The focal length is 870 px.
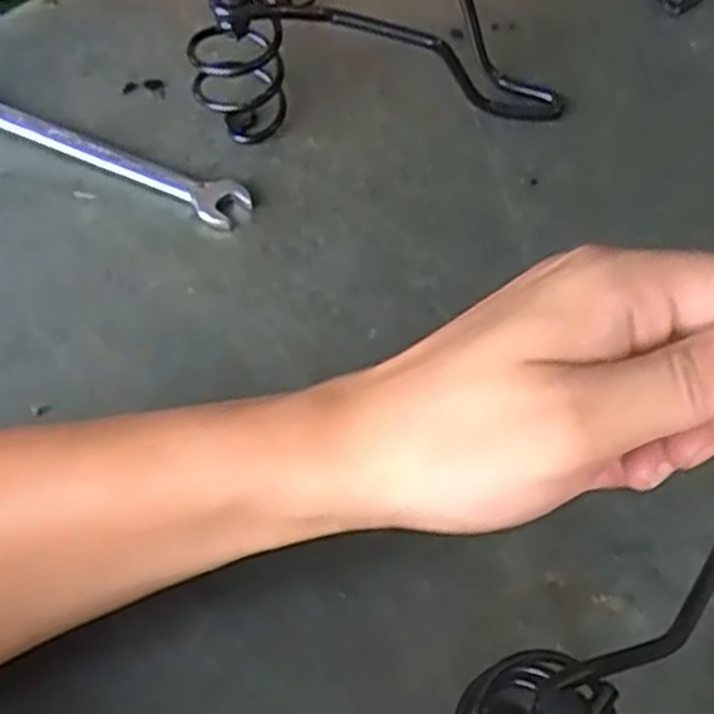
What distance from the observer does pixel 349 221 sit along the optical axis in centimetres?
42.5

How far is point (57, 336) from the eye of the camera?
1.264 feet

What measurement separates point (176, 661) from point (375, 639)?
0.238 ft

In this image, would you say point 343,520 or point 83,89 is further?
point 83,89

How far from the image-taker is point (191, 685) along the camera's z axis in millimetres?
306

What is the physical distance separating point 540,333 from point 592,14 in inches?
13.93

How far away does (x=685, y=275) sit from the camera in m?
0.226

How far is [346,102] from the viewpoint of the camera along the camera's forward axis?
46.6 centimetres

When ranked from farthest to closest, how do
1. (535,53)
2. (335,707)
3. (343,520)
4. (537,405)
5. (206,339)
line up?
(535,53), (206,339), (335,707), (343,520), (537,405)

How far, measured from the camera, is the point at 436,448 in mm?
226

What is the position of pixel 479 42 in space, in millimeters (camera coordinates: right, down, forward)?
(65, -164, 473)

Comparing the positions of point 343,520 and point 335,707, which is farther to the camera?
point 335,707

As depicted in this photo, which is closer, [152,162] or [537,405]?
[537,405]

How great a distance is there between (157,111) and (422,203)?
0.146 meters

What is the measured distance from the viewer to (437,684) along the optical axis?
31.1 centimetres

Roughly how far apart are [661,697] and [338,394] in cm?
17.0

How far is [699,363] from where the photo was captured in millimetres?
219

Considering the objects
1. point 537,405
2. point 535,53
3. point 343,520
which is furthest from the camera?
point 535,53

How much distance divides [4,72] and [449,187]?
0.750ft

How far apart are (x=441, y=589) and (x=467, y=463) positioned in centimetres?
12.1

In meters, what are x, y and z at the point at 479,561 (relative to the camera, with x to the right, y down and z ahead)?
(0.048, 0.080, 0.333)

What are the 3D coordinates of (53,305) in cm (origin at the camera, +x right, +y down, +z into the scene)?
(-13.3, -2.2, 39.5)

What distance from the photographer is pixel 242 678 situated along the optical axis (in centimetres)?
31.0
